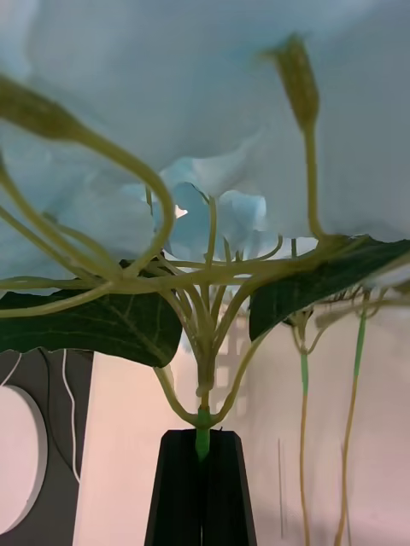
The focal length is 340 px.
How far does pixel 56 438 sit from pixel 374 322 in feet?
1.233

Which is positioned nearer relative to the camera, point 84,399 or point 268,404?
point 268,404

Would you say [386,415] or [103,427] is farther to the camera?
[103,427]

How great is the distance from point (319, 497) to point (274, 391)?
0.089m

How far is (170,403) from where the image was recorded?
1.141 feet

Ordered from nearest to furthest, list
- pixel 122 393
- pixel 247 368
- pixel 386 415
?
pixel 386 415, pixel 247 368, pixel 122 393

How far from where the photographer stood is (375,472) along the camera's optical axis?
0.868 ft

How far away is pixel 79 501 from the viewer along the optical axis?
36.5cm

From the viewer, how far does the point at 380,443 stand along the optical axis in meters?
0.268

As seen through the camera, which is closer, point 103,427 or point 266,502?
point 266,502

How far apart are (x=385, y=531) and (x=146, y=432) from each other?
0.742 ft

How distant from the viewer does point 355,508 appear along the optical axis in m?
0.262

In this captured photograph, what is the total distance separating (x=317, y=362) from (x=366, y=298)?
0.239 ft

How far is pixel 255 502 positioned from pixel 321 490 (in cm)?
5.8

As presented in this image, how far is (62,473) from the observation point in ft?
1.253

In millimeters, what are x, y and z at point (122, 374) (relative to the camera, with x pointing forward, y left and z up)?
(386, 93, -118)

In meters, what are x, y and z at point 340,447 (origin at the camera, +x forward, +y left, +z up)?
(0.278, -0.115, -0.146)

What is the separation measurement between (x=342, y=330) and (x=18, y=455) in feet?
1.329

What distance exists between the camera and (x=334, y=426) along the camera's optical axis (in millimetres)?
283

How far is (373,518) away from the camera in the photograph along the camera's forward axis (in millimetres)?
256

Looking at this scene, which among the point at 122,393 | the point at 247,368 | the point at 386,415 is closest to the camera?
the point at 386,415

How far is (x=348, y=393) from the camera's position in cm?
28.6

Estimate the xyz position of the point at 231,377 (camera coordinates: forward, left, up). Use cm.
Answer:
(32.6, -2.7, -10.2)
